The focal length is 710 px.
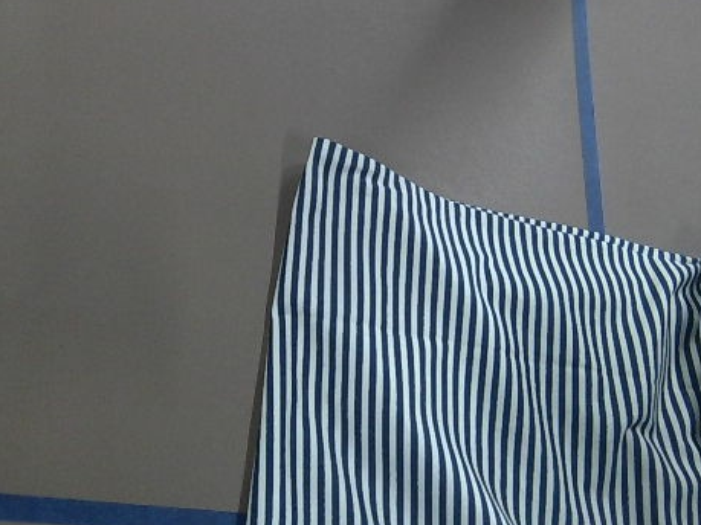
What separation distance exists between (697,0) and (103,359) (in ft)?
1.425

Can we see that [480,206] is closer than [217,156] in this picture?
No

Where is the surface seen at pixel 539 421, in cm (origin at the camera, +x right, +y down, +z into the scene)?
(9.0, 7.6, 34.5)

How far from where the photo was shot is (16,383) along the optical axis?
28.9 centimetres

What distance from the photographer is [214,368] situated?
313mm

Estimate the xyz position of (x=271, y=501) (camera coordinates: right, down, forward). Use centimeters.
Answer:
(-3.3, 10.1, 29.9)

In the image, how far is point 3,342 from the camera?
0.960ft

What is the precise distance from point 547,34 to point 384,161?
0.144 m

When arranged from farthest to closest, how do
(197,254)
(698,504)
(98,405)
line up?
(698,504), (197,254), (98,405)

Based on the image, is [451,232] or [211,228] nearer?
[211,228]

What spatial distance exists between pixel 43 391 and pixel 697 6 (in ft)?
1.501

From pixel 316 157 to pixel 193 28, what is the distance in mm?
98

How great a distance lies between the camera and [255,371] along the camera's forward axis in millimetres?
318

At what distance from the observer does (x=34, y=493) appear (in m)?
0.278

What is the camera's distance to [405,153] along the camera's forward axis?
378 millimetres

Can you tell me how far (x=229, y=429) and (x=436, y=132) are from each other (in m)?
0.192

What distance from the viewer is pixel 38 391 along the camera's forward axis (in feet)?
0.953

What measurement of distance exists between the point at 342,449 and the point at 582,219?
0.187 metres

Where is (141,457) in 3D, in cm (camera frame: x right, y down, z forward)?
(-8.7, 8.1, 29.3)

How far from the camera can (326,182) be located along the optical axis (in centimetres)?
35.2

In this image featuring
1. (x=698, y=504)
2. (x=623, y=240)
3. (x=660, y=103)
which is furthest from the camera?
(x=660, y=103)

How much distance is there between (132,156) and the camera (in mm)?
336
